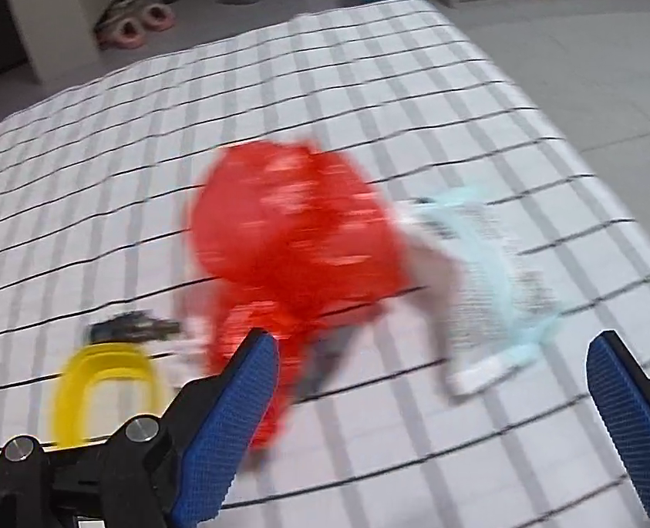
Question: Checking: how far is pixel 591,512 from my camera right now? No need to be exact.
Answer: 164 mm, roughly.

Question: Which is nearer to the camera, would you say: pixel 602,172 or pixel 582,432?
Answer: Pixel 582,432 is closer.

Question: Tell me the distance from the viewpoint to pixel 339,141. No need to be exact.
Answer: It's 358 mm away.

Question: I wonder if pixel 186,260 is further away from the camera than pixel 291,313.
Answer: yes

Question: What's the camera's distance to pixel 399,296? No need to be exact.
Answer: Maybe 261 mm.

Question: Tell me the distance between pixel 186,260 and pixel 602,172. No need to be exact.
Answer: They're about 910 mm apart.

